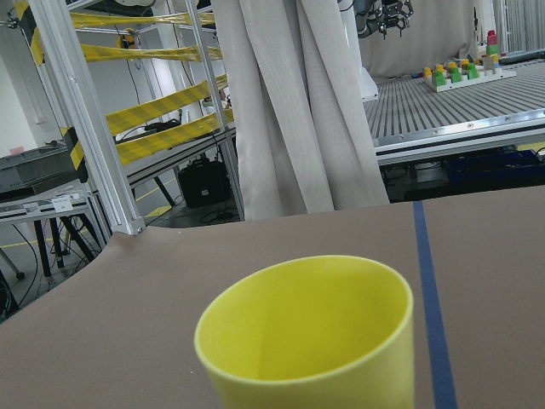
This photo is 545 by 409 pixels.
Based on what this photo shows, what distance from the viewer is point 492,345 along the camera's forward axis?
223 millimetres

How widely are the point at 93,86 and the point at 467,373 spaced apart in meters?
0.527

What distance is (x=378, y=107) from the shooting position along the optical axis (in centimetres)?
164.2

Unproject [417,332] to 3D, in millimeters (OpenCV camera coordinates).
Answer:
(91, 79, 249)

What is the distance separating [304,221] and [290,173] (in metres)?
0.571

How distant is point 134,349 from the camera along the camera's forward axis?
0.305m

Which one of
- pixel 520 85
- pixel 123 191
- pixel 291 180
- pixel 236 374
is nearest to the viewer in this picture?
pixel 236 374

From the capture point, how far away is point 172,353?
0.951 feet

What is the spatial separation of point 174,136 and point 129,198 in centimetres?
141.7

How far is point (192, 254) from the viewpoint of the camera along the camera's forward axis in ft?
1.534

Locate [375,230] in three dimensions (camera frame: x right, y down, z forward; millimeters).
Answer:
(106, 24, 409)

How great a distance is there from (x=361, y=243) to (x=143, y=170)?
4.626 ft

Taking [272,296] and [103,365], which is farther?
[103,365]

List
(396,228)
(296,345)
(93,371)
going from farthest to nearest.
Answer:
(396,228) → (93,371) → (296,345)

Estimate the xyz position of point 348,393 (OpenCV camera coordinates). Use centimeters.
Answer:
(2.2, 5.4, 11.4)

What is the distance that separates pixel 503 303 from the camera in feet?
0.835

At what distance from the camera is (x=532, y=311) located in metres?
0.241

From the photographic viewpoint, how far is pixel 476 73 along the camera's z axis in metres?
1.637

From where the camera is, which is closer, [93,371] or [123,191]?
[93,371]

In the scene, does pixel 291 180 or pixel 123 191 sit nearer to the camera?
pixel 123 191

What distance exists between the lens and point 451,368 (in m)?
0.214

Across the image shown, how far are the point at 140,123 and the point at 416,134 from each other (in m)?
1.165

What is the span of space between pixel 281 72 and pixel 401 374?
881 millimetres
